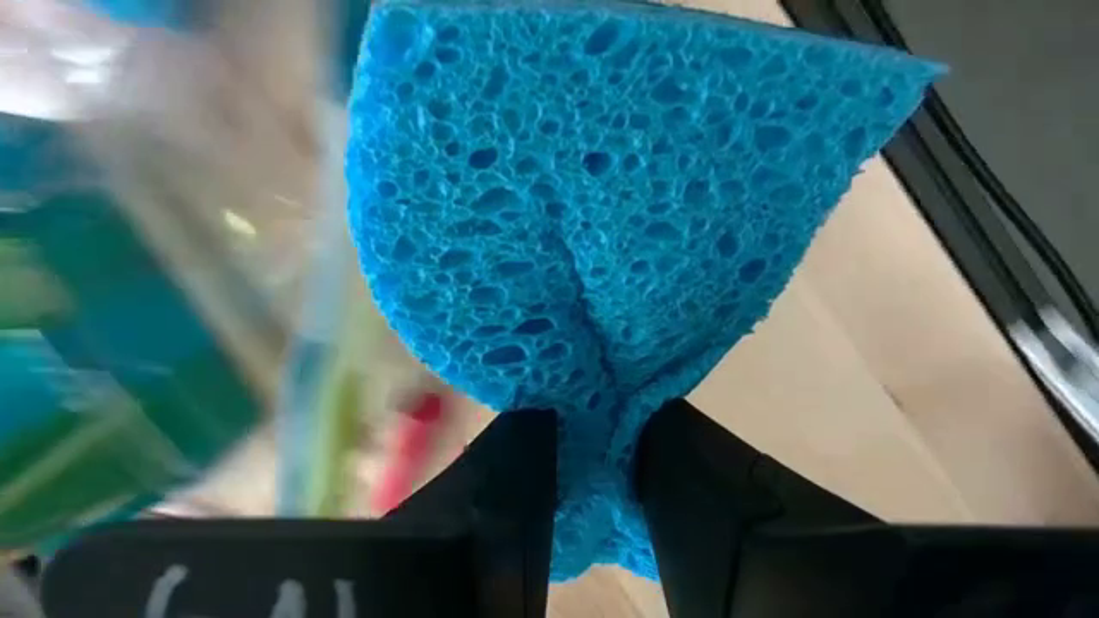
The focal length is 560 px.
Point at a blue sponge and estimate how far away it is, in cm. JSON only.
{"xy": [608, 151], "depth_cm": 6.6}
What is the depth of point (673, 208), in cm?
7.1
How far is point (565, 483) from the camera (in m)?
0.090
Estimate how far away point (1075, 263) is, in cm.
23.2
